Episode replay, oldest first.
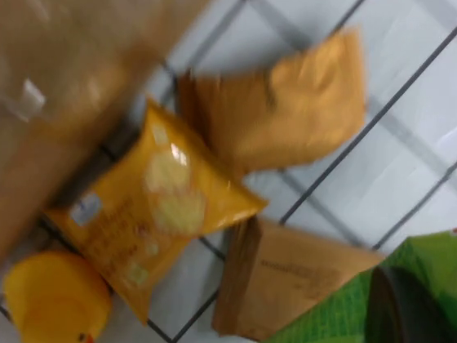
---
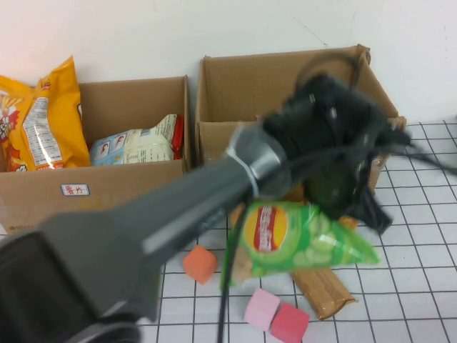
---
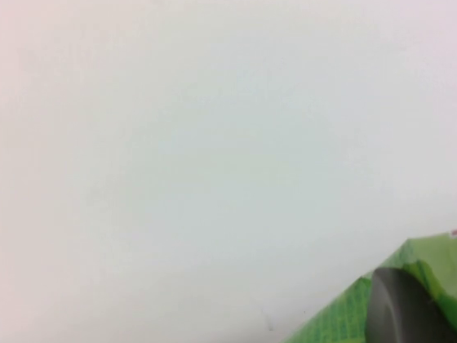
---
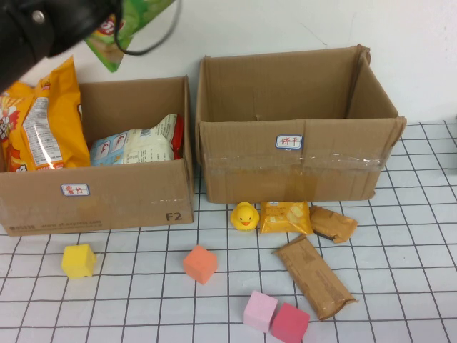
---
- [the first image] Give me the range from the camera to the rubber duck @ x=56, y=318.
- 21.8 cm.
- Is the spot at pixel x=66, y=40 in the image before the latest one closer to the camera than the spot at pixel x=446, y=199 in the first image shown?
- No.
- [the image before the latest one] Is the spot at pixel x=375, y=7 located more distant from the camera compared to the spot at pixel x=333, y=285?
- No.
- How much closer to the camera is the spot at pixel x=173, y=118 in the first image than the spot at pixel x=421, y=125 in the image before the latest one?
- 11.5 cm.
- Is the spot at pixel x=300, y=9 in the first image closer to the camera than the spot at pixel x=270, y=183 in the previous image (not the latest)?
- Yes.
